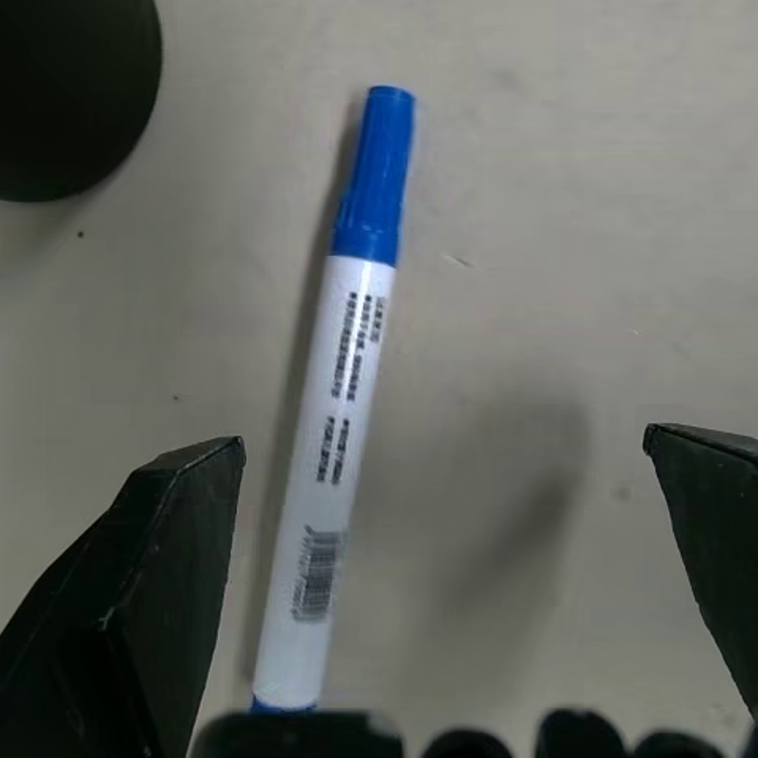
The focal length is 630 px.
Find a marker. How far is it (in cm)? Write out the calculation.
Position in the image: (359, 277)
Edge pixels: (303, 395), (369, 407)
Size in pixels = √((369 - 303)² + (407 - 395)²) = 67 px
Actual size ≈ 1.2 cm
Depth = focal length · actual size / size in pixels = 630 · 1.2 / 67 = 11.3 cm
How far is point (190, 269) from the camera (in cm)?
12.8
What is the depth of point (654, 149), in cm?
11.5
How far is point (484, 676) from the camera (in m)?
0.131
